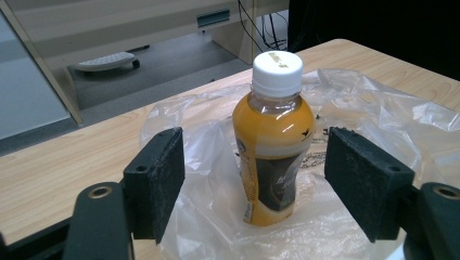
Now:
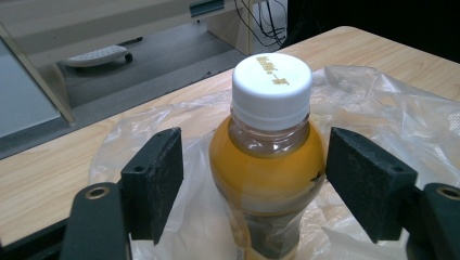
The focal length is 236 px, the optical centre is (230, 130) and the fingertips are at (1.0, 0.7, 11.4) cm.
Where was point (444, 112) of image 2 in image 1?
[410, 105]
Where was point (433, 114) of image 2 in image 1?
[402, 107]
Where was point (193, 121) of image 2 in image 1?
[210, 111]
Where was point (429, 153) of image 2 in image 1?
[399, 138]
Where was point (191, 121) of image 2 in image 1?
[208, 110]
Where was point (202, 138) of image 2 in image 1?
[220, 120]
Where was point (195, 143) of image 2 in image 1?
[215, 123]
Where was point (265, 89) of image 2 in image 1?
[274, 70]
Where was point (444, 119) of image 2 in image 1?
[410, 111]
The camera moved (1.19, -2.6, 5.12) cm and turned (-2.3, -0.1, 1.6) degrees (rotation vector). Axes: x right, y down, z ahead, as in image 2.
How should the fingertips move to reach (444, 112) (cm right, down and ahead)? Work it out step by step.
Match in image 1: (410, 105)
Lens distortion: small
With the camera's turn undone = (410, 105) rotated by (2.3, 0.1, -1.6) degrees = (411, 90)
Parallax in x = 411 - 444 = -33 px
Pixels from centre = 411 - 230 = 181 px
Depth = (focal length * move right - pixels from centre * move ahead) / parallax = (236 * 1.19 - 181 * 5.12) / (-33) = (280.84 - 926.72) / (-33) = -645.88 / (-33) = 19.6 cm
Right of the camera = (x - centre x) * depth / focal length = (444 - 230) * 19.6 / 236 = 17.8 cm
Down from the camera = (y - centre y) * depth / focal length = (112 - 130) * 19.6 / 236 = -1.5 cm
Offset = (right, down, depth) - fingertips = (17.8, -1.5, 19.6) - (1.0, 0.7, 11.4) = (16.8, -2.2, 8.2) cm
Is that point where the fingertips would close? no
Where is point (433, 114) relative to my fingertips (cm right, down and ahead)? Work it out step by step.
Match in image 1: (402, 107)
Lens distortion: small
With the camera's turn undone = (402, 107) rotated by (2.3, 0.1, -1.6) degrees = (403, 93)
Parallax in x = 403 - 433 = -30 px
Pixels from centre = 403 - 230 = 173 px
Depth = (focal length * move right - pixels from centre * move ahead) / parallax = (236 * 1.19 - 173 * 5.12) / (-30) = (280.84 - 885.76) / (-30) = -604.92 / (-30) = 20.2 cm
Right of the camera: about 17.6 cm
Down from the camera: about -1.4 cm
Offset = (right, down, depth) - fingertips = (17.6, -1.4, 20.2) - (1.0, 0.7, 11.4) = (16.6, -2.1, 8.8) cm
Is that point where the fingertips would close? no
